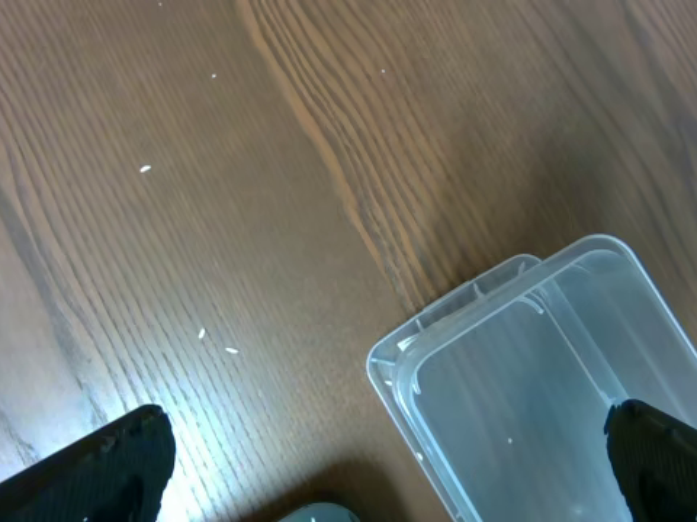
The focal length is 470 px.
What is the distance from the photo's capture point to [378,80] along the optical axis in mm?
341

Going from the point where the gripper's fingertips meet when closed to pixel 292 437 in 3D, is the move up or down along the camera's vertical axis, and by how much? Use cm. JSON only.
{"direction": "down", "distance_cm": 7.7}

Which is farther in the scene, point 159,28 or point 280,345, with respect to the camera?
point 159,28

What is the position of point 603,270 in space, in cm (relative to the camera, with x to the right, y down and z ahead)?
(13.0, 0.5, 23.1)

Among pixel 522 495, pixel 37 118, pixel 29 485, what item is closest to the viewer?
pixel 29 485

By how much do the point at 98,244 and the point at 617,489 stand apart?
378 mm

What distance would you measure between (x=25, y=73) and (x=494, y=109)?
1.056 ft

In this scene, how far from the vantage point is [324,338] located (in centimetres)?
31.1

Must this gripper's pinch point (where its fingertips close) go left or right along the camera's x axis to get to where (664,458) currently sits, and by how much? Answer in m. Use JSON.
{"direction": "right", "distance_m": 0.045}

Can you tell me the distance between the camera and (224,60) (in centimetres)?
33.6

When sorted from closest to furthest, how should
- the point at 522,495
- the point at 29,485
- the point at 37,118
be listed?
1. the point at 29,485
2. the point at 522,495
3. the point at 37,118

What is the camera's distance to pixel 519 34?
1.163ft

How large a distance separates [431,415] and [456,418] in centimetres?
1.7

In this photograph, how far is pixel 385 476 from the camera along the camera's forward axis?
0.299m

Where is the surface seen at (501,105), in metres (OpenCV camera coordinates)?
(0.115, -0.117, 0.344)

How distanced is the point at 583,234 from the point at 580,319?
0.211 ft

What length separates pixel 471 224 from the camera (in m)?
0.328

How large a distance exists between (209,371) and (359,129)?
191 mm

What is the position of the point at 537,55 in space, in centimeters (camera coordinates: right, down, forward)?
(14.7, -15.9, 35.3)

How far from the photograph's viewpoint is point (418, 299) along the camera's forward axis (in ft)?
1.043

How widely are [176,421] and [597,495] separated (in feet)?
0.913

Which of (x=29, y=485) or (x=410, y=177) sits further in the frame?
(x=410, y=177)

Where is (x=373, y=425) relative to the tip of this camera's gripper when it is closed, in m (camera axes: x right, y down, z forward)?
(0.010, 0.072, 0.209)

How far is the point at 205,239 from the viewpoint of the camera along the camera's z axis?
316 mm

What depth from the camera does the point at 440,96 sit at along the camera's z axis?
34.2 centimetres

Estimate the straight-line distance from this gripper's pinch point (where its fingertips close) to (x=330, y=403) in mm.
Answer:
218

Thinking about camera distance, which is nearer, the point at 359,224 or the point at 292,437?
the point at 292,437
